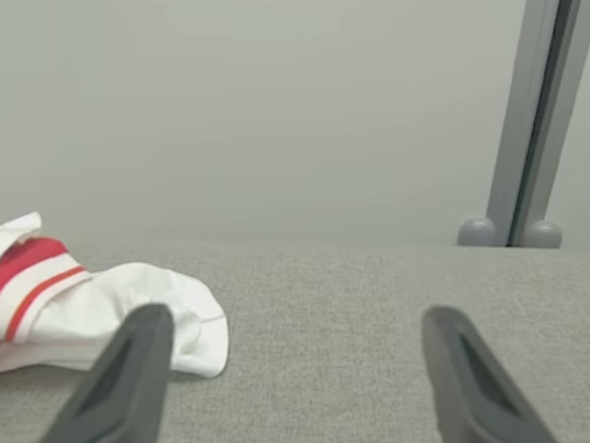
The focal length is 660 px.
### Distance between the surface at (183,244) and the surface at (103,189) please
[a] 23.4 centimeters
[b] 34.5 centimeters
[b]

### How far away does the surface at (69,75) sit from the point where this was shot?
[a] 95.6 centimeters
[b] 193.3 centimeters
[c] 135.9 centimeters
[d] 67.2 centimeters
[d]

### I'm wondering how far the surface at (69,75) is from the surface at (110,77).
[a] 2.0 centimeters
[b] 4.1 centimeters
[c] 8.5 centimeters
[b]

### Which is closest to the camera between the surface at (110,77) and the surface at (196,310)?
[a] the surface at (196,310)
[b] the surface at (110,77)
[a]

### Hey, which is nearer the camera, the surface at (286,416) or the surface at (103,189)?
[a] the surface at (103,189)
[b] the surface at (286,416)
[b]

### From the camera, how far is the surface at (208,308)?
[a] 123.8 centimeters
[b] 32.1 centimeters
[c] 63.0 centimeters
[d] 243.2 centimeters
[b]

